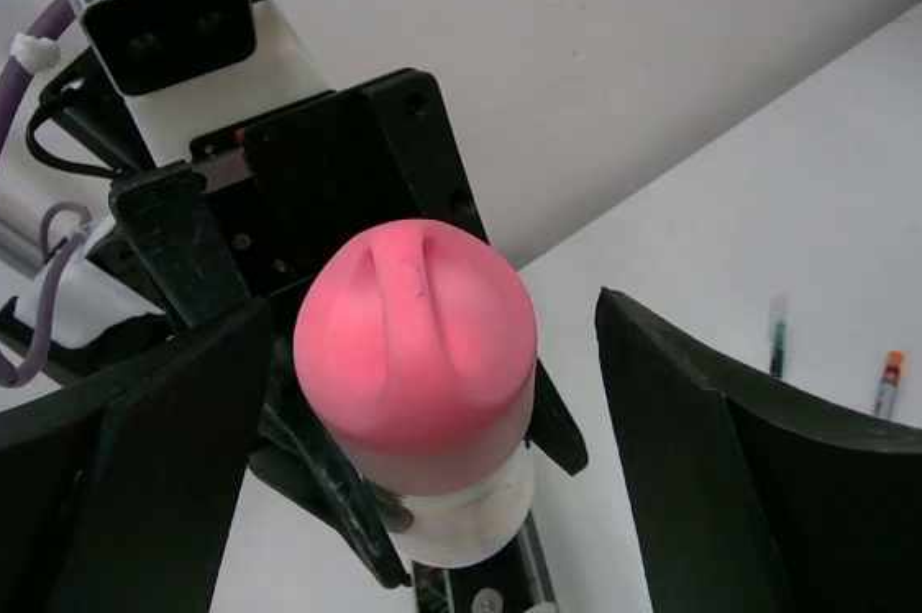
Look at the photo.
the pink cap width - 1.7 in
